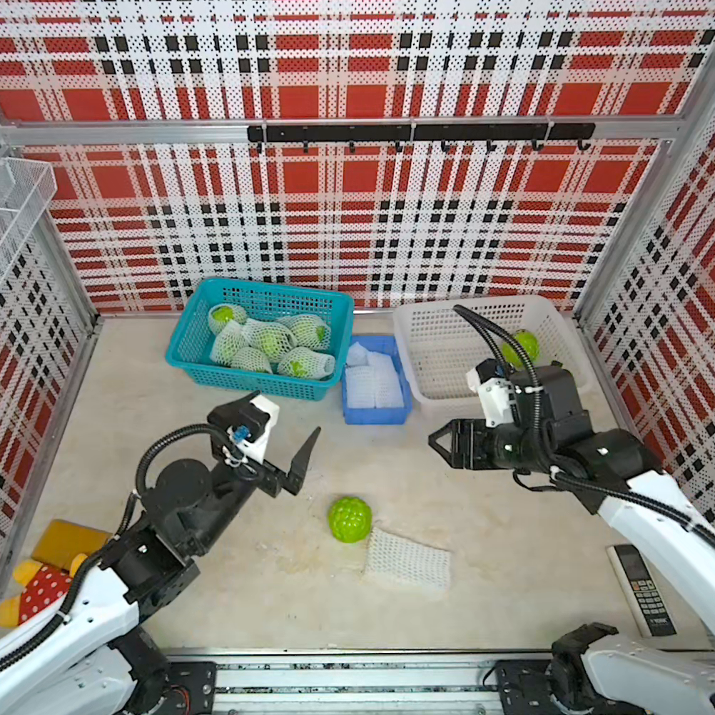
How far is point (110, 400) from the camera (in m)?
1.092
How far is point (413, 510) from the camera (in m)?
0.931
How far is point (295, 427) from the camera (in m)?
1.050
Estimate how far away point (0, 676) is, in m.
0.446
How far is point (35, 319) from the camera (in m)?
1.056
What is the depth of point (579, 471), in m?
0.527
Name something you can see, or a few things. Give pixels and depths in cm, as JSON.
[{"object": "blue plastic tray", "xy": [385, 344], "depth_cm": 112.4}, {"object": "stack of white foam nets", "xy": [372, 380], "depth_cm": 105.8}, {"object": "teal plastic basket", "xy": [190, 342], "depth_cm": 110.2}]
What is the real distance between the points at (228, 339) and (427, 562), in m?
0.573
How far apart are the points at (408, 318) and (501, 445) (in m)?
0.498
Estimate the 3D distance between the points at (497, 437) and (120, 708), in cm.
56.9
